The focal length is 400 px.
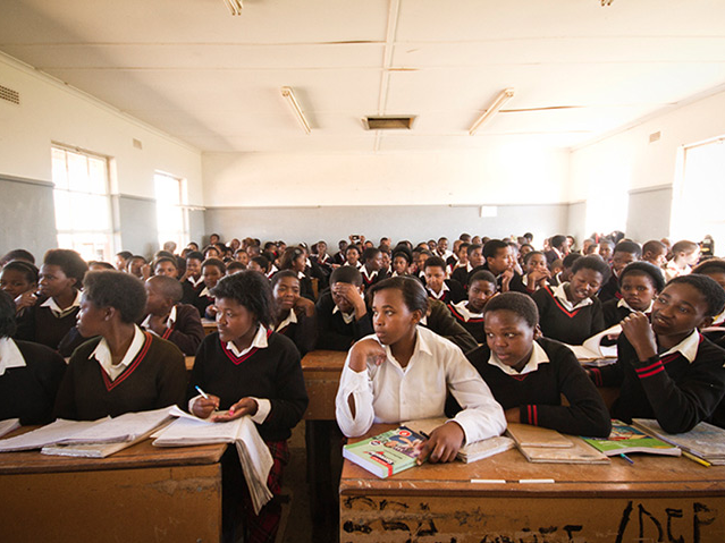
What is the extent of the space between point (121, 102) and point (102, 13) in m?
2.92

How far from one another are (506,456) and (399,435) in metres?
0.34

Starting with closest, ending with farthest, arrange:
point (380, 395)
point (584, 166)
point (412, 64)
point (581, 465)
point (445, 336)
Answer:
1. point (581, 465)
2. point (380, 395)
3. point (445, 336)
4. point (412, 64)
5. point (584, 166)

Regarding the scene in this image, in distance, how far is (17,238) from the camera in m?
4.53

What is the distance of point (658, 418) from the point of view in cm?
135

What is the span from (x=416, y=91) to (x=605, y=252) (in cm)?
379

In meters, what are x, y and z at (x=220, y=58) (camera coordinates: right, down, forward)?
(-1.64, -2.47, 4.57)

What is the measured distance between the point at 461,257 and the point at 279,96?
12.3 feet

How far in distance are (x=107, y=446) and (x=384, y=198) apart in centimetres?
1000

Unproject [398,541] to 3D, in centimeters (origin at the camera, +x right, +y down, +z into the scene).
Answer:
(10, 76, 111)

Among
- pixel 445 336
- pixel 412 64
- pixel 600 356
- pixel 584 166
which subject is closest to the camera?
pixel 600 356

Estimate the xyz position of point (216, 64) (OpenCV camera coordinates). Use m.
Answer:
(-1.76, -2.49, 4.74)

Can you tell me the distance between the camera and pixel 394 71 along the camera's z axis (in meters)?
5.04

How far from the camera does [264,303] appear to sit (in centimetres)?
186

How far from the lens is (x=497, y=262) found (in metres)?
3.90

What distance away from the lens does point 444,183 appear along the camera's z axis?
10.8 meters

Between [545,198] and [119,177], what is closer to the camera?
[119,177]

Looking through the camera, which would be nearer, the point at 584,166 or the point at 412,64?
the point at 412,64

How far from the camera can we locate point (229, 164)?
10537 millimetres

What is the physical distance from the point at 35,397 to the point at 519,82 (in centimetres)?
601

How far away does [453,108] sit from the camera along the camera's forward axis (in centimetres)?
667

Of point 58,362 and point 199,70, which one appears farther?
point 199,70

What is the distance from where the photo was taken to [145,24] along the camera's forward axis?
3.76m
